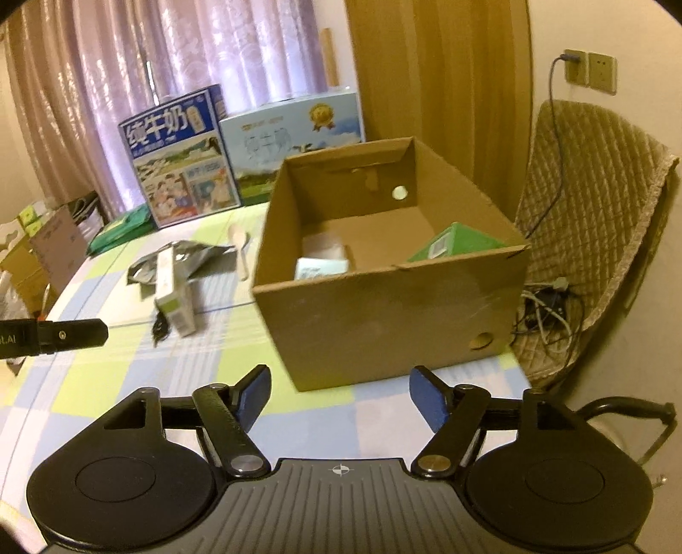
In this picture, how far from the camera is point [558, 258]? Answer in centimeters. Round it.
Estimated at 65 cm.
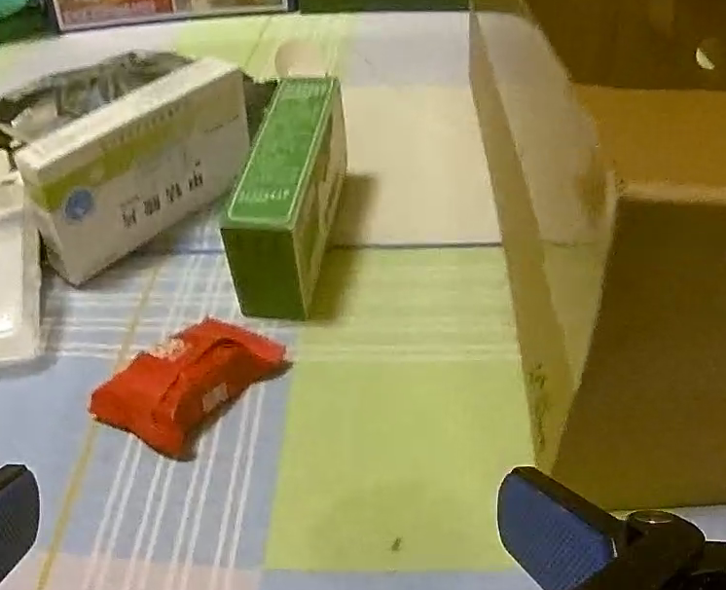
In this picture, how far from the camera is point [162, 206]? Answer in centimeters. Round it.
Estimated at 35 cm.
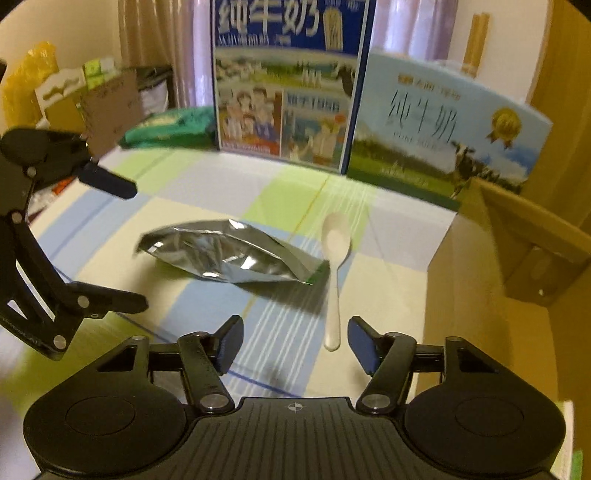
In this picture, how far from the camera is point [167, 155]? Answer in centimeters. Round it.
Estimated at 43 cm.
